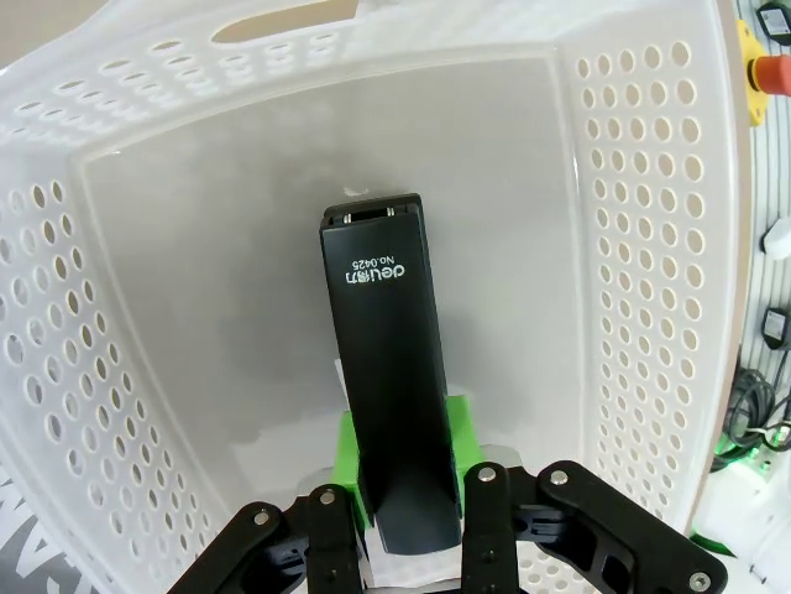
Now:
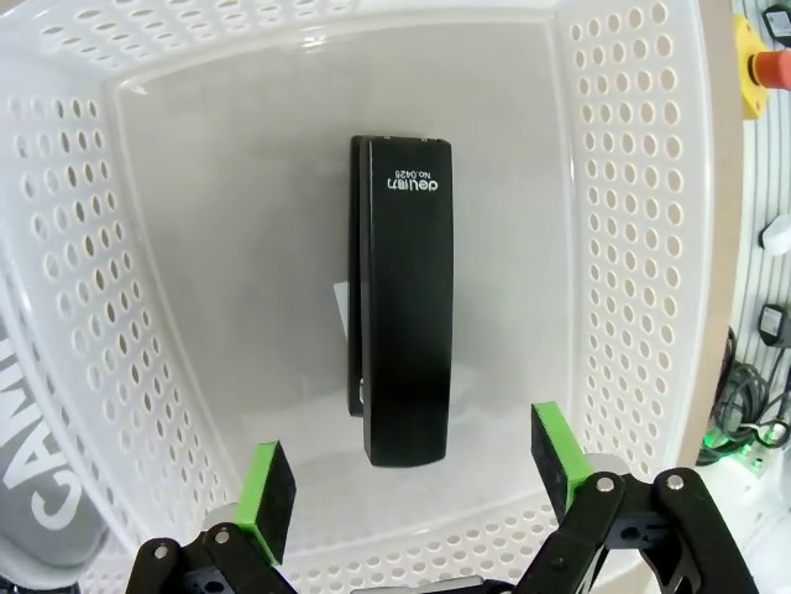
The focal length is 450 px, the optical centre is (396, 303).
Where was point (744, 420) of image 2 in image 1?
[751, 424]
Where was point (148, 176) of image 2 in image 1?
[126, 257]
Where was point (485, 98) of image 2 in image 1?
[485, 147]
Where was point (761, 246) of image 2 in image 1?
[763, 251]
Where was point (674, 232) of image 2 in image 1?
[692, 291]
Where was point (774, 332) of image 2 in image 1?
[778, 336]
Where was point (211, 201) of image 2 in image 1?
[196, 280]
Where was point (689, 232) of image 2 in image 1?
[708, 293]
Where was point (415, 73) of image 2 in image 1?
[409, 126]
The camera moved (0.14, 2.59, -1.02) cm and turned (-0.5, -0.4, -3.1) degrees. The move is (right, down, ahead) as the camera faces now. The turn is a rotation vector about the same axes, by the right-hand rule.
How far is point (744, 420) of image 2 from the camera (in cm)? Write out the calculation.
Match in image 1: (751, 424)
Lens distortion: too large to triangulate
Estimated depth ≈ 44.8 cm
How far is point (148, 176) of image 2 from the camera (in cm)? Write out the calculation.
Match in image 1: (126, 257)
Lens distortion: too large to triangulate
Estimated depth ≈ 15.0 cm
